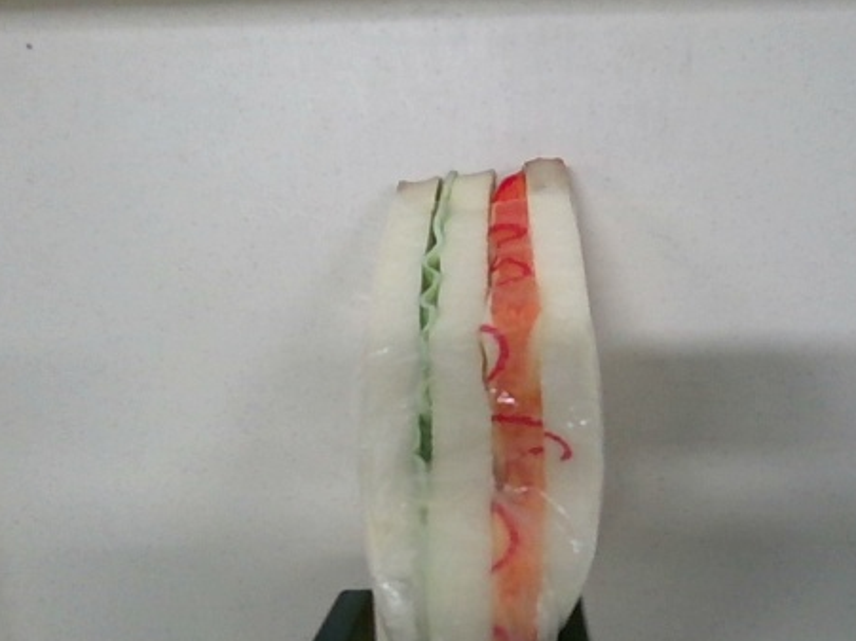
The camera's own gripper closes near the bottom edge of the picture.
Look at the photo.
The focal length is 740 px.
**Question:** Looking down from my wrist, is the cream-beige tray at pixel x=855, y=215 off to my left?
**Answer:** nope

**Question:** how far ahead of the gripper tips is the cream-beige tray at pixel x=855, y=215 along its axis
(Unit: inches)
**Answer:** 2.1 inches

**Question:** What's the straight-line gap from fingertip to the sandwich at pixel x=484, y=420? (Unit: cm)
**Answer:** 5.2 centimeters

